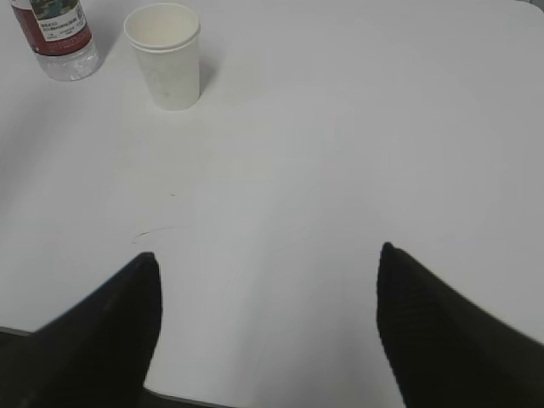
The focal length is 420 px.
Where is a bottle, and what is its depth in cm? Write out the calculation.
Position in the image: (53, 25)
Edge pixels: (30, 45), (87, 24)
Span in pixels = √((87 − 30)² + (45 − 24)²) = 61 px
Actual span ≈ 6.1 cm
Depth = focal length × actual span ÷ span in pixels = 420 × 6.1 ÷ 61 = 42.0 cm
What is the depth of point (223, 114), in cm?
46.5
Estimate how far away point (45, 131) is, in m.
0.443
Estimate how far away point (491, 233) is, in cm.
37.9
